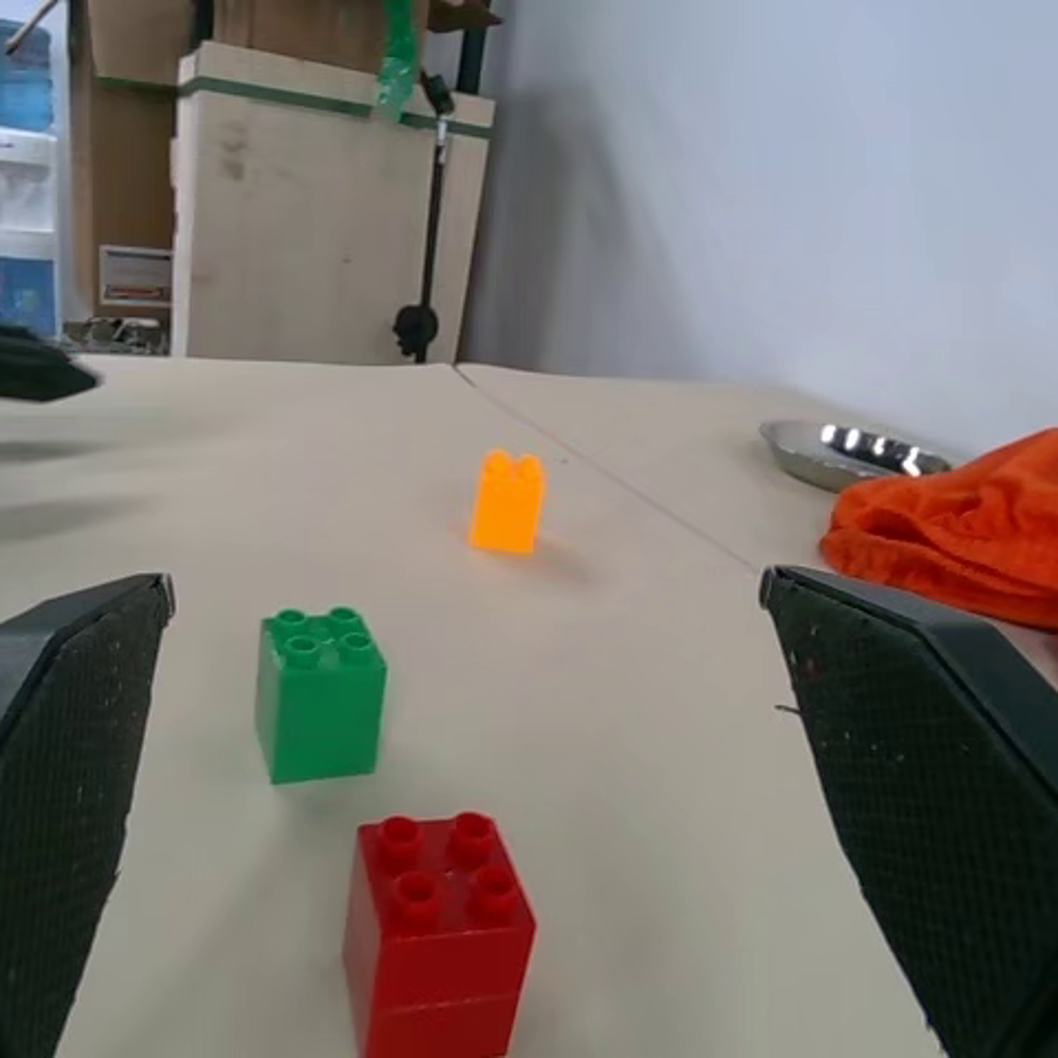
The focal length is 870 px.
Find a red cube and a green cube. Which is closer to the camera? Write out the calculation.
Red cube: at (437, 946), depth ≈ 16.5 cm
Green cube: at (320, 693), depth ≈ 24.5 cm
Depths: 16.5 < 24.5
Closer: red cube
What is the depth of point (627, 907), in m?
0.223
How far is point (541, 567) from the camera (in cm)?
42.1
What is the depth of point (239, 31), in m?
1.256
